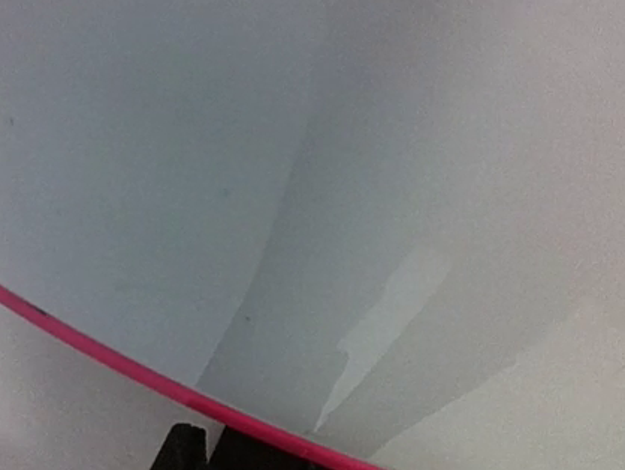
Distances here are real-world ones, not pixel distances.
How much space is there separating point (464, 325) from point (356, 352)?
24mm

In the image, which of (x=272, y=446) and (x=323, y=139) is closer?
(x=272, y=446)

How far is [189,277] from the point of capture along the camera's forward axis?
0.107 meters

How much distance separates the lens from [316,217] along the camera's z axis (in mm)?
109

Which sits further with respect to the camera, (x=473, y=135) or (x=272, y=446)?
(x=473, y=135)

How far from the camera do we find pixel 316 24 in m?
0.110

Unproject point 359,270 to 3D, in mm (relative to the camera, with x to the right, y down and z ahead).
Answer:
(10, 7, 108)

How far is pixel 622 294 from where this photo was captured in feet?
0.344

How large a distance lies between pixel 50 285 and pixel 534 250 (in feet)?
0.358

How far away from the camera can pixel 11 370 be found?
106 mm

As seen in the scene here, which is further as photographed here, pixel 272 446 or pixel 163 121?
pixel 163 121

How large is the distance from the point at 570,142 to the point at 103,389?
0.118 meters

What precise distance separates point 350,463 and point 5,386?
0.082m

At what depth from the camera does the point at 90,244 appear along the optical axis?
10.7 centimetres

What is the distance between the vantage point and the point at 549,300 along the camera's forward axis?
0.350ft

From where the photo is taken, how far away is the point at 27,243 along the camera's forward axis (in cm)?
10.8

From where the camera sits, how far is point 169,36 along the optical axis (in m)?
0.110

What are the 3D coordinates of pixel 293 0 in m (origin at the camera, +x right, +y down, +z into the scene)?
(-0.003, -0.054, 0.110)

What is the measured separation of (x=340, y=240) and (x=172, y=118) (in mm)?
45

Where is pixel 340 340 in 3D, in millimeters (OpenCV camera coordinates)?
(6, 22, 107)

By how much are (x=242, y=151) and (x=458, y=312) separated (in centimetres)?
5.8
